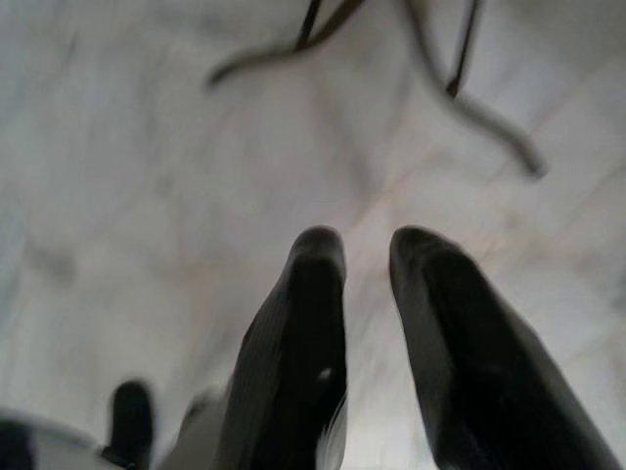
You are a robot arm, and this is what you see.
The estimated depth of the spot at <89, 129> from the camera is 79.9 centimeters.
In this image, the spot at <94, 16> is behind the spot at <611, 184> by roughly 11.5 centimeters.
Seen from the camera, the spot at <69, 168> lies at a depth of 78.9 centimeters.
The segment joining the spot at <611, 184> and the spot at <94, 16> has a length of 108.4 centimeters.
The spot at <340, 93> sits 78.2 centimeters from the camera.
